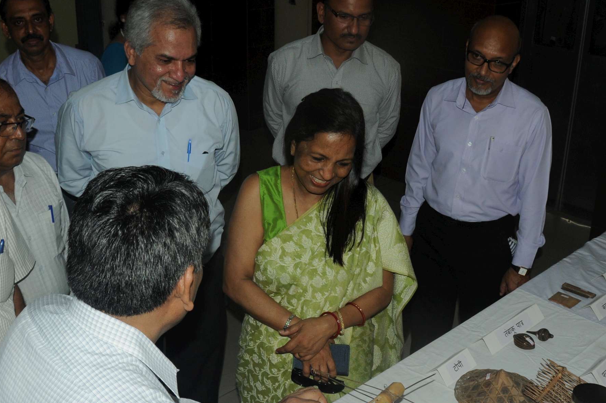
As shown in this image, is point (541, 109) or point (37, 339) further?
point (541, 109)

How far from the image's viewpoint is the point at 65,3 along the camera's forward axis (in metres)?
6.50

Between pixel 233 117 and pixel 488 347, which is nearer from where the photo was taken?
pixel 488 347

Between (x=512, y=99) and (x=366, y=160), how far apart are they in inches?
31.0

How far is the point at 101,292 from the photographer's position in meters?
1.20

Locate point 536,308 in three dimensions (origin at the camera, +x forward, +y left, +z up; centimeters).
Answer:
(248, -82, -37)

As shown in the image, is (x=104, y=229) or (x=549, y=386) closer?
(x=104, y=229)

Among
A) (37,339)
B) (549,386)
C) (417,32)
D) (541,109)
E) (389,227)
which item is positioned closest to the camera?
(37,339)

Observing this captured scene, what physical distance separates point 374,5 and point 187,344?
3.66 m

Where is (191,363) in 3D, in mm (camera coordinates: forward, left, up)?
(2943, 456, -665)

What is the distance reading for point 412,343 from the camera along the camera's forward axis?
3.43 m

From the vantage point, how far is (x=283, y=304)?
2345 mm

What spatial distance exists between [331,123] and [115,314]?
1138mm

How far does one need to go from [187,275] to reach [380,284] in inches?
49.3

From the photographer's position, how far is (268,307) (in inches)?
90.2

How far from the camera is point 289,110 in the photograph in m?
3.80

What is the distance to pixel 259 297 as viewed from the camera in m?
2.30

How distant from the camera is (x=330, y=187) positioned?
7.58 ft

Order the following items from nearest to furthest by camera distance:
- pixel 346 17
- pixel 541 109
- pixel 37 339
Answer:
pixel 37 339 → pixel 541 109 → pixel 346 17

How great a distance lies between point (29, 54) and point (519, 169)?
230 centimetres

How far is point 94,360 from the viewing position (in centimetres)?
114

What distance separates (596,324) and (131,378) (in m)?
1.86

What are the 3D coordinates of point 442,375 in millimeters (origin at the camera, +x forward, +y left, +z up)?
(2092, -413, -514)
